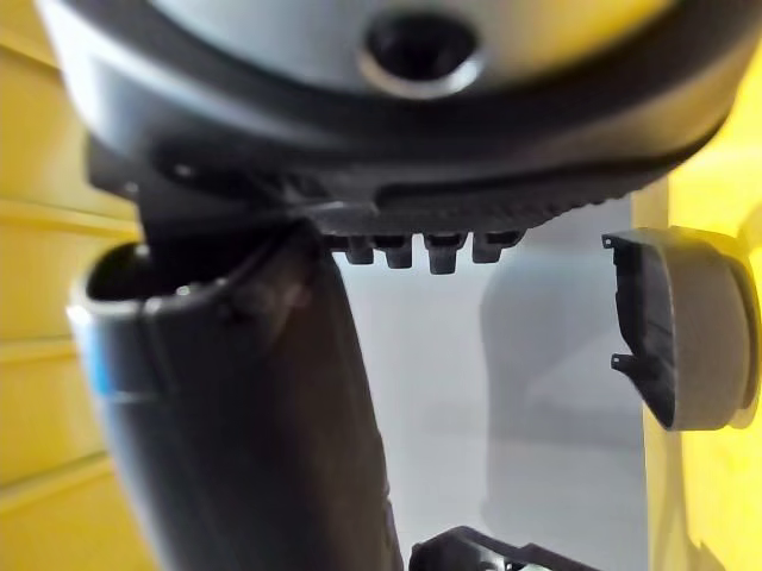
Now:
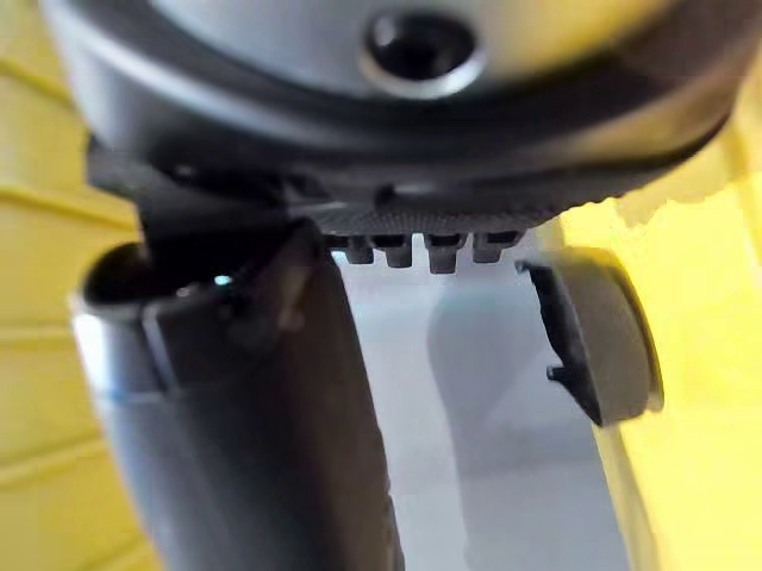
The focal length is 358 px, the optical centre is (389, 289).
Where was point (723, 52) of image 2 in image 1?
on the gripper
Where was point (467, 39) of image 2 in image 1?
on the gripper
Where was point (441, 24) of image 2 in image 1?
on the gripper
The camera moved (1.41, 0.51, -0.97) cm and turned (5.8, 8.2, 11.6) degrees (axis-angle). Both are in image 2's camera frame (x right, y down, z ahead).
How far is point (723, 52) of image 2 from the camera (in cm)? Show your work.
In image 1: it moves with the camera, so can't triangulate
Depth ≈ 4.0 cm
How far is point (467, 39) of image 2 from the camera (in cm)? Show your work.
In image 1: it moves with the camera, so can't triangulate
Depth ≈ 3.8 cm
